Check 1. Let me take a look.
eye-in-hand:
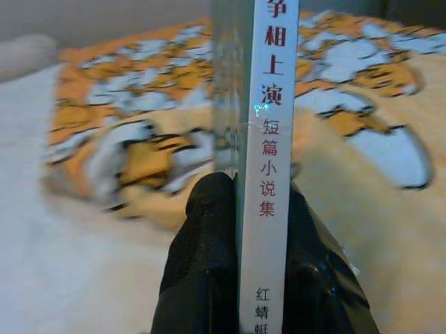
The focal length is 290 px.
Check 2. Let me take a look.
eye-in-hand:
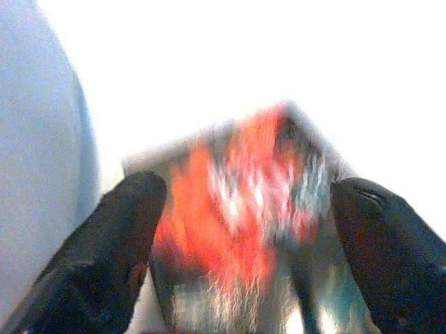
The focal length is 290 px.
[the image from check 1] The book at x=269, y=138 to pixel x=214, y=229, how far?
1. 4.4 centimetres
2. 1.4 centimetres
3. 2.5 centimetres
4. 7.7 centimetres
3

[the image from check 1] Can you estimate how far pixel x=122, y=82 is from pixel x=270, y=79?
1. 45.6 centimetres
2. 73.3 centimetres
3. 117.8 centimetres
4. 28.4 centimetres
2

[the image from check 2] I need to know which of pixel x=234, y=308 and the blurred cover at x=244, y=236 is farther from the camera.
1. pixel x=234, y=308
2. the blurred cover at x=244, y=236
2

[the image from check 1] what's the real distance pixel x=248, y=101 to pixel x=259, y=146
1.0 centimetres.

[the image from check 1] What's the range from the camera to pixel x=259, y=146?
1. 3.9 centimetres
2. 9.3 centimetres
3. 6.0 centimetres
3

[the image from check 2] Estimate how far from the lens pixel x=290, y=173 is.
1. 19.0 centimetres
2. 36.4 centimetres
1

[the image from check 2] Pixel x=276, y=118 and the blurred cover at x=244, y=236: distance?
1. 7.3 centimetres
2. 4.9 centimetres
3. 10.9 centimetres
3

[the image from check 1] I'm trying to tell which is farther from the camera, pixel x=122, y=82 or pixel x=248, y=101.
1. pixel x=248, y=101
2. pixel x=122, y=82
2

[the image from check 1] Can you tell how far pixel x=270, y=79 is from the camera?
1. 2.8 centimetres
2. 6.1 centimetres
2

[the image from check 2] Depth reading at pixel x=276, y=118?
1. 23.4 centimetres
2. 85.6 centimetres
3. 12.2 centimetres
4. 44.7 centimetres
1

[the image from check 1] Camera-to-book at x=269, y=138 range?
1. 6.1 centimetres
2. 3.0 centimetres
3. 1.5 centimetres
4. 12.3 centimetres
1

